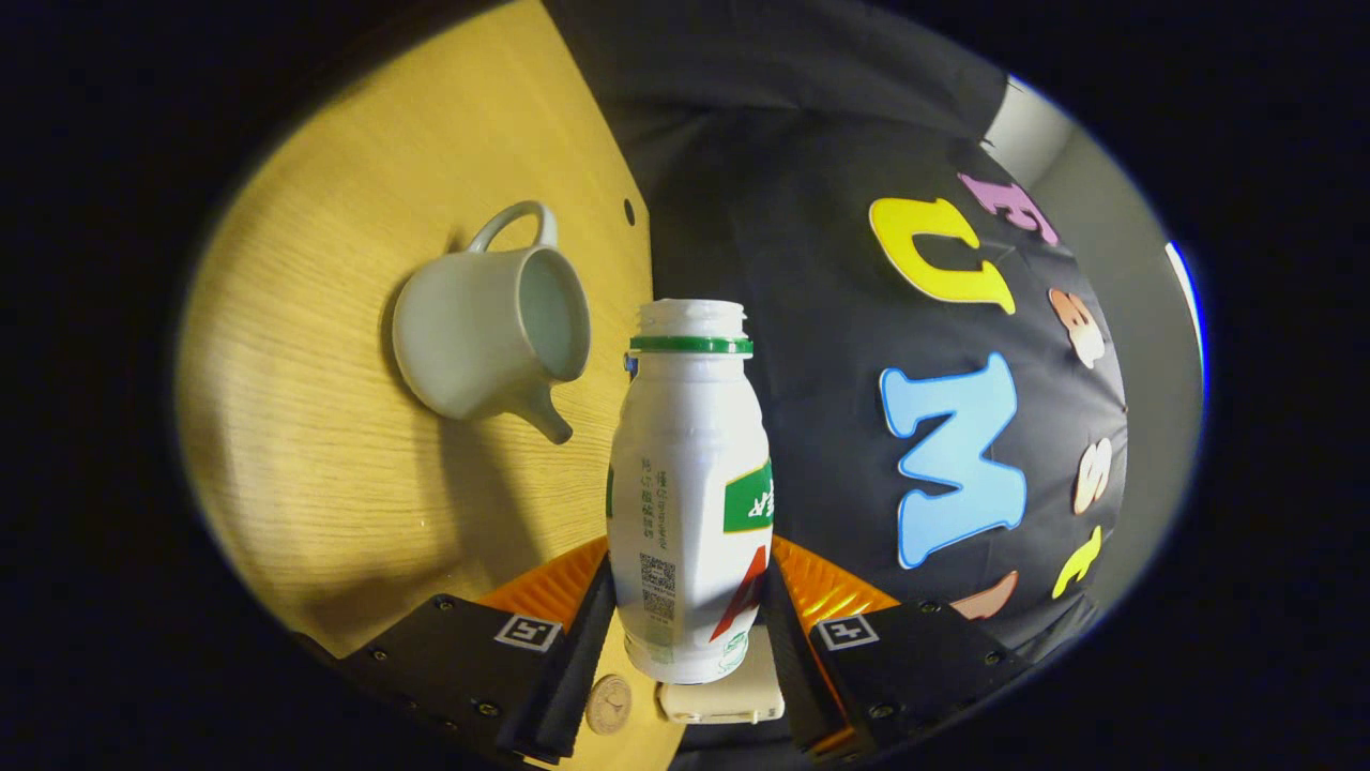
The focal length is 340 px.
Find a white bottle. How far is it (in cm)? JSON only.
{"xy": [690, 471], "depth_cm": 8.3}
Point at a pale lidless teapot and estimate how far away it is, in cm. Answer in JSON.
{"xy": [482, 321], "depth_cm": 11.7}
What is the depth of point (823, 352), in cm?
50.3
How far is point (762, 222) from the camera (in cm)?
58.1
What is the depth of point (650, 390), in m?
0.09
